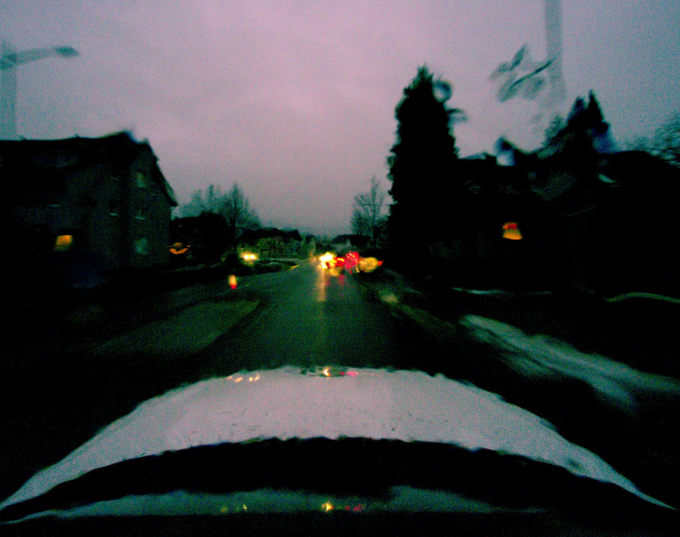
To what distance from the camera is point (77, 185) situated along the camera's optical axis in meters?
18.4

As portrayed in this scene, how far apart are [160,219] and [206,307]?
24.9m

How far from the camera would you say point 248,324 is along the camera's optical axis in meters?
6.57

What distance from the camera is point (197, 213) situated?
2433 centimetres

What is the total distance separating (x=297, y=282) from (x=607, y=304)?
503 inches

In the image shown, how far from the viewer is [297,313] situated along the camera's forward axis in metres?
7.85

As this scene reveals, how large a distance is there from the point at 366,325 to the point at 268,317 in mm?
2363

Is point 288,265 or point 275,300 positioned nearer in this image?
point 275,300

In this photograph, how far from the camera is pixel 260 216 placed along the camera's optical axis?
32192 millimetres

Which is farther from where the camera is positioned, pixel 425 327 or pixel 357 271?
pixel 357 271

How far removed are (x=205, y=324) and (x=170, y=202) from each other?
1143 inches

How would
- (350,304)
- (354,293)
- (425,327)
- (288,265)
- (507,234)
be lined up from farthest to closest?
(288,265) > (507,234) > (354,293) > (350,304) > (425,327)

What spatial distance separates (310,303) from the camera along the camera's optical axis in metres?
9.02

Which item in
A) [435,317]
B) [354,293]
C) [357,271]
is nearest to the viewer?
[435,317]

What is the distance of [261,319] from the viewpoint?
7.09 metres

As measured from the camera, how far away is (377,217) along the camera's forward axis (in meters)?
18.1

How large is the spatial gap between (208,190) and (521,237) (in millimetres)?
22377

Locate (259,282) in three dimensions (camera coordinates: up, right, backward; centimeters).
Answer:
(-48, -272, -1018)

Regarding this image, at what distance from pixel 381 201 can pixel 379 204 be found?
345 mm

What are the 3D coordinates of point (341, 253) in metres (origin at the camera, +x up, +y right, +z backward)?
(1.34, 0.10, -26.84)

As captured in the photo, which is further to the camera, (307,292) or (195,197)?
(195,197)

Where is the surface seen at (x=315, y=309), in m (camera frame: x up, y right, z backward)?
(-1.09, -0.68, -8.34)

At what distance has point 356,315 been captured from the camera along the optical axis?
7638 millimetres
